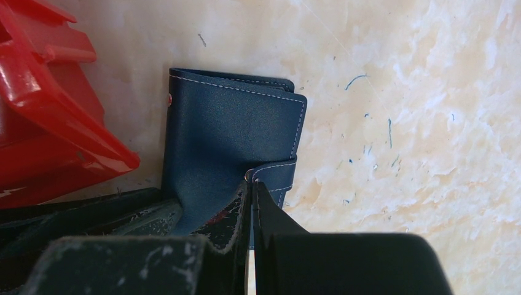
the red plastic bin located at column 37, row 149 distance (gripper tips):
0.097 metres.
